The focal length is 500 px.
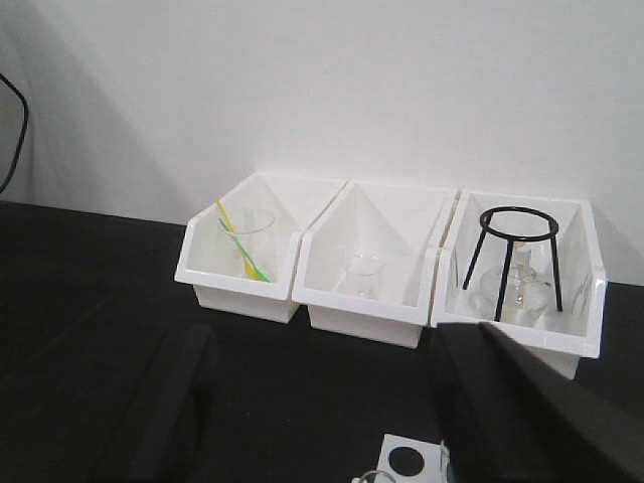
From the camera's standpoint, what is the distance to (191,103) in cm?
77.4

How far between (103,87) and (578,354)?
772 mm

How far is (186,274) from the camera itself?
61.2 cm

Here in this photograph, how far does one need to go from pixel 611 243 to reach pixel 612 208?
0.048 m

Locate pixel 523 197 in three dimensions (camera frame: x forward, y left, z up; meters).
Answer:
(0.656, -0.264, 0.034)

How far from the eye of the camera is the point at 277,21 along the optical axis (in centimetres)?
67.2

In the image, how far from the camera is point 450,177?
682mm

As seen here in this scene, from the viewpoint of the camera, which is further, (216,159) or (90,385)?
(216,159)

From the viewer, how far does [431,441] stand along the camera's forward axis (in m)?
0.453

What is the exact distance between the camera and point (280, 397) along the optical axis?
507mm

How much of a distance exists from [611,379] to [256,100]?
56.3 cm

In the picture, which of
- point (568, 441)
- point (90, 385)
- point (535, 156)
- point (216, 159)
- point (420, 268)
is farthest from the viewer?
point (216, 159)

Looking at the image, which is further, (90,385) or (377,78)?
(377,78)

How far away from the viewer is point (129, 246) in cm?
82.1

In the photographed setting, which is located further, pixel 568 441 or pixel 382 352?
pixel 382 352

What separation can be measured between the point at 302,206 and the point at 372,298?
0.226m

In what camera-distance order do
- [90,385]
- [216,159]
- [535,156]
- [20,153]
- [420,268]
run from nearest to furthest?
[90,385] < [535,156] < [420,268] < [216,159] < [20,153]

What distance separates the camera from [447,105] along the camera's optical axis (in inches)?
25.30

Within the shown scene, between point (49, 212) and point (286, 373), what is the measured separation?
66.7 centimetres

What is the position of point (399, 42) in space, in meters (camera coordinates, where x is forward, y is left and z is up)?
(0.630, -0.098, 0.228)

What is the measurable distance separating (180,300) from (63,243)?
306 mm

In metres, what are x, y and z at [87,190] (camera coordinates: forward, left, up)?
(0.935, 0.437, 0.062)

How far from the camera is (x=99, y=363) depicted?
570 mm
